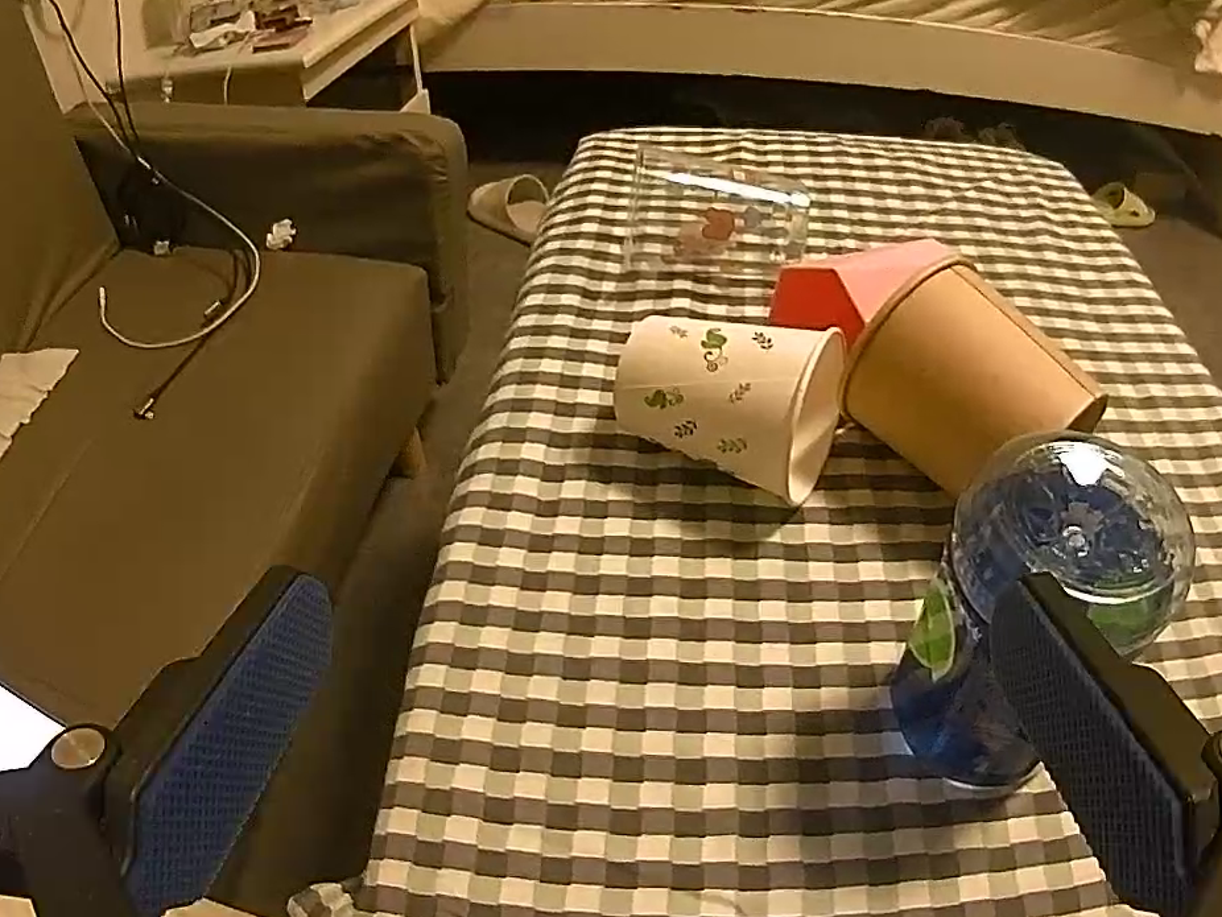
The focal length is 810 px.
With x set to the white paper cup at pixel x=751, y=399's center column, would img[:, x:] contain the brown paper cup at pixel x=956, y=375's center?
yes
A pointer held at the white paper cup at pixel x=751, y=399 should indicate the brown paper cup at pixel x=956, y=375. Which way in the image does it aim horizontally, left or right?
right
